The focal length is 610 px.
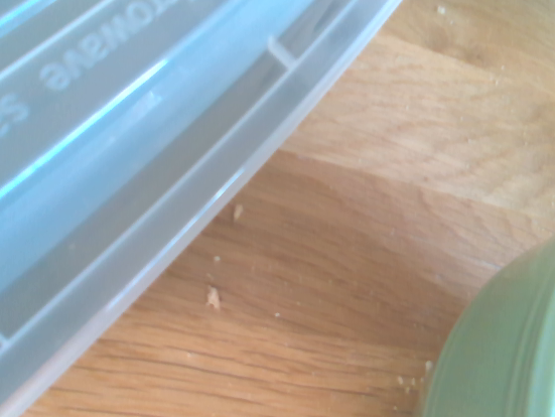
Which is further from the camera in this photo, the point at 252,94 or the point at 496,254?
the point at 496,254

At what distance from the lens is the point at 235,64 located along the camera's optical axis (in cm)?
10.6

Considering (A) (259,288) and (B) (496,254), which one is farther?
(B) (496,254)

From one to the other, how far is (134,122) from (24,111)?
0.016m

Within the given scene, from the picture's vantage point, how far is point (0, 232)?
8.1 cm

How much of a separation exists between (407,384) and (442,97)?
9.3cm

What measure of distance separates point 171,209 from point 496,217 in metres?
0.135

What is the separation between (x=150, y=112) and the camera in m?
0.095

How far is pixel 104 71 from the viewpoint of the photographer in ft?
0.300

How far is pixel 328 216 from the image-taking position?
6.78 inches

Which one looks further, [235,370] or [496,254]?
[496,254]

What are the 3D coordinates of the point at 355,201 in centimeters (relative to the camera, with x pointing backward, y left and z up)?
(-17.7, -2.2, 0.2)

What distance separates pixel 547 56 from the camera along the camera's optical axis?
232mm

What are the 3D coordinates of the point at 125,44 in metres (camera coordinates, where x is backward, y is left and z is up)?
(-0.094, 0.024, 0.025)

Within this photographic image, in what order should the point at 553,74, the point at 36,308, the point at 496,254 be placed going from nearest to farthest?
the point at 36,308 → the point at 496,254 → the point at 553,74

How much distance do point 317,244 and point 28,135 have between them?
0.320 ft

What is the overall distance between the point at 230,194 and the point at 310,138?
0.254 feet

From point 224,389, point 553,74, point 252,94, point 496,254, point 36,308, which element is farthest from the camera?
point 553,74

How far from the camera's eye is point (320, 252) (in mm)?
168

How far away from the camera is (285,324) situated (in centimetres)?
15.8

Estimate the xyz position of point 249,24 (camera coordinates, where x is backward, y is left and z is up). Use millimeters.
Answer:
(-108, 5, 33)

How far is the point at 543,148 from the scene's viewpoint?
0.218 meters

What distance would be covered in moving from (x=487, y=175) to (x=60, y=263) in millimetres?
154
